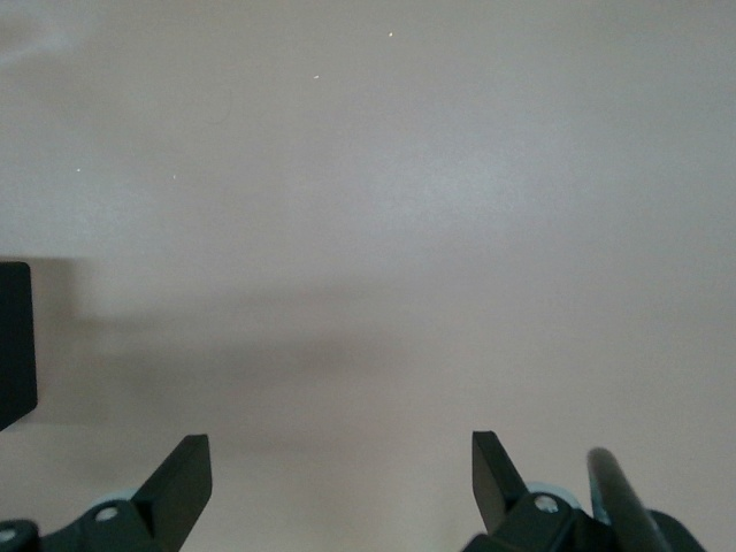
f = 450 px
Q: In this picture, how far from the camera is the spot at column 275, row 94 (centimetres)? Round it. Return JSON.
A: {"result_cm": 60}
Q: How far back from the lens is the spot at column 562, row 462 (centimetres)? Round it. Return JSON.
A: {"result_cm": 65}
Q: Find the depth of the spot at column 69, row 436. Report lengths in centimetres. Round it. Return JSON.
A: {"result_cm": 67}
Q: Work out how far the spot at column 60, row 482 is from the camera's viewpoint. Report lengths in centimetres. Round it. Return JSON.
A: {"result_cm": 68}
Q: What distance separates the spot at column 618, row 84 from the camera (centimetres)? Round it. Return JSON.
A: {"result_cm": 59}
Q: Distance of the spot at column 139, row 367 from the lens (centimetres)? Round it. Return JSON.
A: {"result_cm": 65}
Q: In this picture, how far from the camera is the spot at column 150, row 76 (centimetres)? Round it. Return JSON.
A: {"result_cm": 60}
